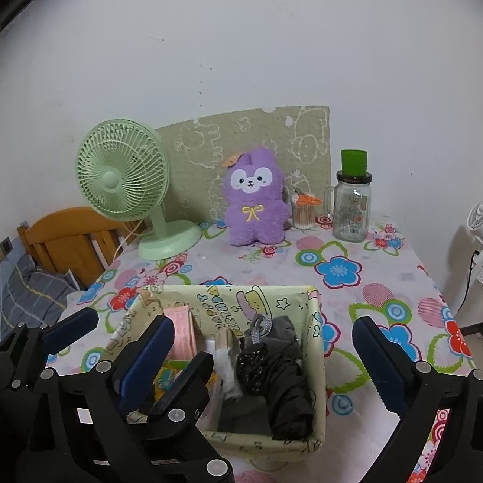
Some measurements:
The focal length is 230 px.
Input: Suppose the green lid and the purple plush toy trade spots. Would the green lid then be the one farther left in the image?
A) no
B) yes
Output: B) yes
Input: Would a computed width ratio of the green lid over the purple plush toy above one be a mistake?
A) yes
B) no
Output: A) yes
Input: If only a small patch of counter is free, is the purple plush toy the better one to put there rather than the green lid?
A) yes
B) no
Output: B) no
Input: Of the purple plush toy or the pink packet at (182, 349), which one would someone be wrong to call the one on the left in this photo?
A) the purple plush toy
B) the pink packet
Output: A) the purple plush toy
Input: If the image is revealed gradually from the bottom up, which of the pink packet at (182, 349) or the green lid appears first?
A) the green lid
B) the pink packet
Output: B) the pink packet
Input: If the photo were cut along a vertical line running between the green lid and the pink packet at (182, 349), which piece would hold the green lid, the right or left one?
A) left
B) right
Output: B) right
